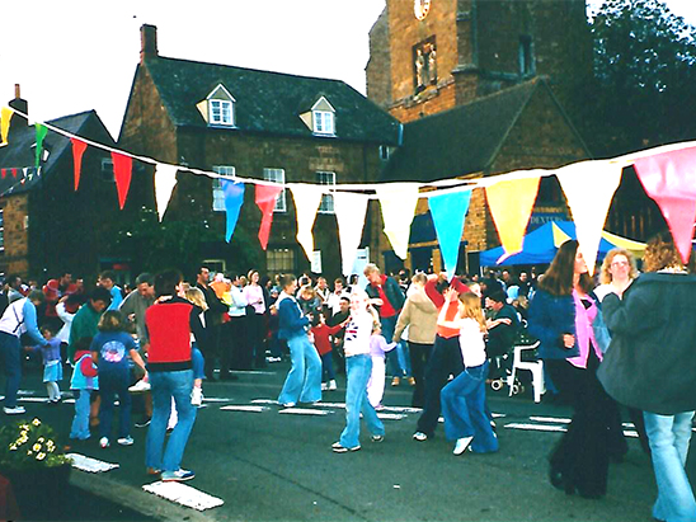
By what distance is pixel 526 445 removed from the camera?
318 inches

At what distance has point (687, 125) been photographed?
37.0 meters

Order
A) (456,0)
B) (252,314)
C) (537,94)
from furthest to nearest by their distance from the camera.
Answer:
(456,0) > (537,94) > (252,314)

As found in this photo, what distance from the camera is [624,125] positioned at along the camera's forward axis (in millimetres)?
37637

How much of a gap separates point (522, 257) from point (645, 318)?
13.5m

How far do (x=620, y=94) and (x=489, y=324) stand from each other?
96.1 ft

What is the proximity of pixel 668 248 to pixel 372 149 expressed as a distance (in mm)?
31497

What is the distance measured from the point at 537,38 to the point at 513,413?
112 feet

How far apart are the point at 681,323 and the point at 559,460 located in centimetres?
167

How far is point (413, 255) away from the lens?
3405cm

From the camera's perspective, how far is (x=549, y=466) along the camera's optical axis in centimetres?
689

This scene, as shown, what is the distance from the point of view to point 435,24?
40.7 m

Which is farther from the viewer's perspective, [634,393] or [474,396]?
[474,396]

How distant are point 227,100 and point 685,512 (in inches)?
1185

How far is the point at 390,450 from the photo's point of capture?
317 inches

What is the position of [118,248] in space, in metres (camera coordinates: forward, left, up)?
(31.04, 8.89, 0.49)

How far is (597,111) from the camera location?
38.3m

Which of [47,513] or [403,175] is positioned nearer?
[47,513]

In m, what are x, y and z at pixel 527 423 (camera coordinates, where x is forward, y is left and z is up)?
(9.30, -2.09, -1.89)

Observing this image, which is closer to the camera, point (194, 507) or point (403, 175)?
point (194, 507)

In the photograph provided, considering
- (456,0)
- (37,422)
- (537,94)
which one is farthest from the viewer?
(456,0)

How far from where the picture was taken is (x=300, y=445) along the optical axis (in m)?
8.42

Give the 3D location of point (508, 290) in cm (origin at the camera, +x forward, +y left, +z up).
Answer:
(1921, -387, -70)
